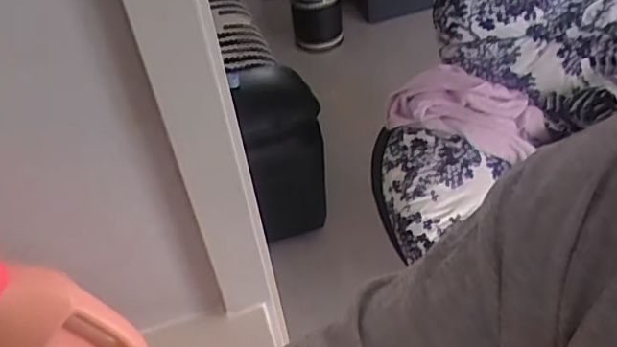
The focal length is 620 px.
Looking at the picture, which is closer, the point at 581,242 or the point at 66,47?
the point at 581,242

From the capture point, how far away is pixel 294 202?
1.95 meters

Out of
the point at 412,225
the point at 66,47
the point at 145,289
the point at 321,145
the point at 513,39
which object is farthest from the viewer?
the point at 321,145

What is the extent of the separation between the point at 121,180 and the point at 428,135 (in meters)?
0.95

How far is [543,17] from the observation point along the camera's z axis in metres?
1.50

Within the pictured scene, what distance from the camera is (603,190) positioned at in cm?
24.9

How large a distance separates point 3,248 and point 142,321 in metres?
0.15

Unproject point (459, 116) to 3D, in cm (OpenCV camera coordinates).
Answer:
(33.5, -12.7, 137.3)

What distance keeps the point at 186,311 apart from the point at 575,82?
1.21 m

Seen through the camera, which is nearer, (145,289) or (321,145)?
(145,289)

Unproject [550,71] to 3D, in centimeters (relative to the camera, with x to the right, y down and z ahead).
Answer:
(60.6, -25.6, 154.3)

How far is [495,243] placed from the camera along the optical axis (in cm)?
27.8

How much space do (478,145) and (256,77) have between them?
0.74 m

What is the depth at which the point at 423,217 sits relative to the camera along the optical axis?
127.7cm

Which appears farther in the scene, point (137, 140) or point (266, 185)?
point (266, 185)

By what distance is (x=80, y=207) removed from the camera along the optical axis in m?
0.55

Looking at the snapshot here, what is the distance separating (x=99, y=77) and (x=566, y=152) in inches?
13.67

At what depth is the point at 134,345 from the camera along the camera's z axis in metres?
0.53

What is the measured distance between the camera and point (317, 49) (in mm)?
2914

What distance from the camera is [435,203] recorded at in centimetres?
128.2

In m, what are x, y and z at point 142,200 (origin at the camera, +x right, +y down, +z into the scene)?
(-0.147, 0.024, 0.552)

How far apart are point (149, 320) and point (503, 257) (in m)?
0.45

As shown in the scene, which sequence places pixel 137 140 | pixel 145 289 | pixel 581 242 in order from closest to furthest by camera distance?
pixel 581 242
pixel 137 140
pixel 145 289
